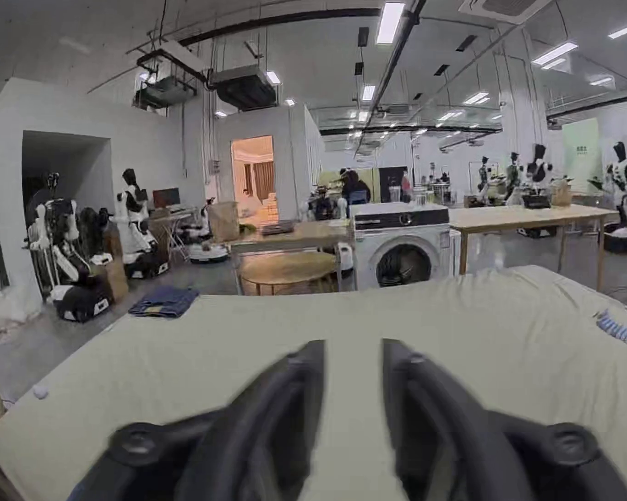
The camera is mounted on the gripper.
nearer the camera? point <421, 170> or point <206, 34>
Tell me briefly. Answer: Point <206, 34>, it seems.
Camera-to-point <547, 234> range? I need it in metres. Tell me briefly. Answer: Looks like 3.04 metres.
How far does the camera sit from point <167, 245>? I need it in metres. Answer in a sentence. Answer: It's roughly 4.22 metres from the lens.
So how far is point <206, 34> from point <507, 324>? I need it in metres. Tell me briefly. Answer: Roughly 4.87 metres in a straight line.
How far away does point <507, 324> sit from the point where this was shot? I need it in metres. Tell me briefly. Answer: Roughly 0.64 metres.
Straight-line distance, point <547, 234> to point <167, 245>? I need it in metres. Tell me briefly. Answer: About 6.44 metres apart.
